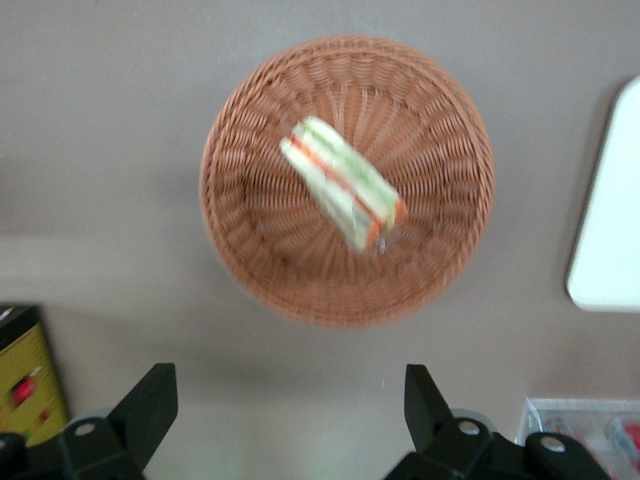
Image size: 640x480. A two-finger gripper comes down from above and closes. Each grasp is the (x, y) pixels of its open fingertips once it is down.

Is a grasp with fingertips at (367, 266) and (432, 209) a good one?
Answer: No

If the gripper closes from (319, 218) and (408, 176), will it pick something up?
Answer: Yes

